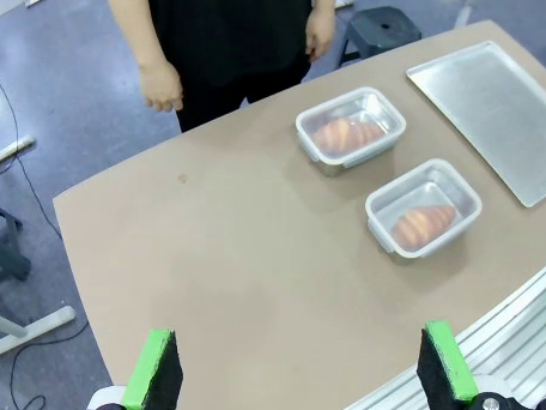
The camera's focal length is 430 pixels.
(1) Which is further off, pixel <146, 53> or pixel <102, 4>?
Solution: The more distant is pixel <102, 4>.
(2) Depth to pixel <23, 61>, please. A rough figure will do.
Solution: 2345 millimetres.
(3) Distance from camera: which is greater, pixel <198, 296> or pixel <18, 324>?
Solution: Pixel <18, 324> is the more distant one.
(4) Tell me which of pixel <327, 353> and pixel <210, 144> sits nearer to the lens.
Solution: Should be pixel <327, 353>.
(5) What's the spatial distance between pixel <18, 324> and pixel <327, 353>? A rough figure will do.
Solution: It's about 1532 millimetres.
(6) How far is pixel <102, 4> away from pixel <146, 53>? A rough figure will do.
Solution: Best guess: 2318 millimetres.
